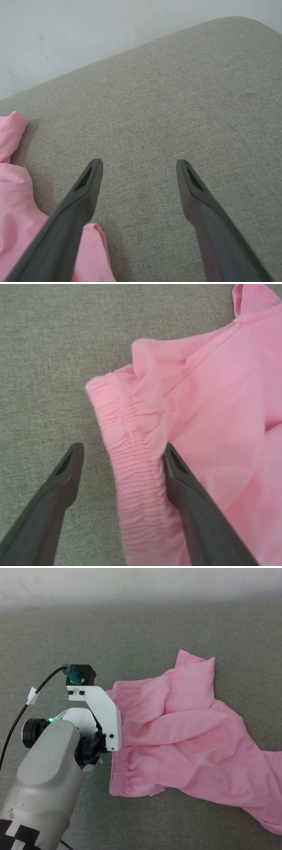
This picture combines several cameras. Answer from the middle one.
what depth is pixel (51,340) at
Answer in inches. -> Roughly 5.2in from the viewpoint.
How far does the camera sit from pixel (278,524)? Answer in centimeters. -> It's 12.5cm away.
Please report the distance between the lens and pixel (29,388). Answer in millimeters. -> That's 122mm.
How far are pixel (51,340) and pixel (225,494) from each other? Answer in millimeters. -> Roughly 152mm in a straight line.
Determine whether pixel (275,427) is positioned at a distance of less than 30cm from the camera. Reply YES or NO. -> YES
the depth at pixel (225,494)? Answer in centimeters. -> Estimated at 11.6cm.
